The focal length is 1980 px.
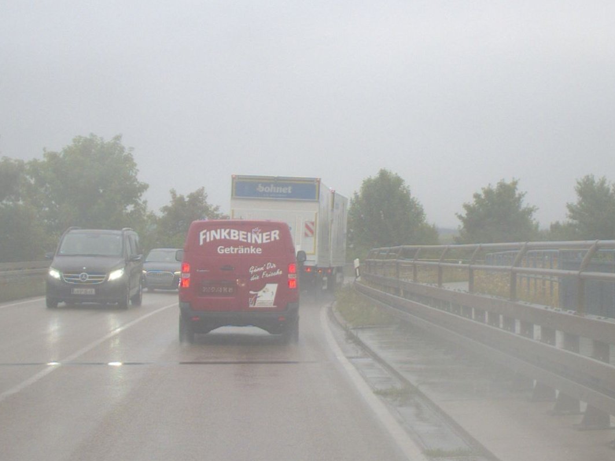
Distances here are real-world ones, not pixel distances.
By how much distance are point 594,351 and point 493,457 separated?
2.42 m

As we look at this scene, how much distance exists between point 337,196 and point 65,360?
31798 millimetres

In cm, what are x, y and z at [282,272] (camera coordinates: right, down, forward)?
(-37, 62, 2936)

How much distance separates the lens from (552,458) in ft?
42.2

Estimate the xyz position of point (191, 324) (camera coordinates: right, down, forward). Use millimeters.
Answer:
(-1708, 1373, 29280)

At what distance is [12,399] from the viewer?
18.2 metres

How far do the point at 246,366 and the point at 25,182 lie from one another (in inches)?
1577

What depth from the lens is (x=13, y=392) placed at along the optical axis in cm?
1893

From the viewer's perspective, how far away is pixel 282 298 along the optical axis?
1156 inches

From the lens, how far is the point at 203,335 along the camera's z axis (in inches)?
1156

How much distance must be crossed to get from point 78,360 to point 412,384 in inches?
237

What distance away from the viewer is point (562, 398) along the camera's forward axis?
17306 millimetres

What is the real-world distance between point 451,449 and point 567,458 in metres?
1.31

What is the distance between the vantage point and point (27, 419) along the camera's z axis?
16.2m

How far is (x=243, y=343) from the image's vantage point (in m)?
29.3

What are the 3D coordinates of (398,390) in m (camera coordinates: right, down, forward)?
(0.89, 1.56, 19.48)

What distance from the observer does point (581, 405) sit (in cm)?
1588
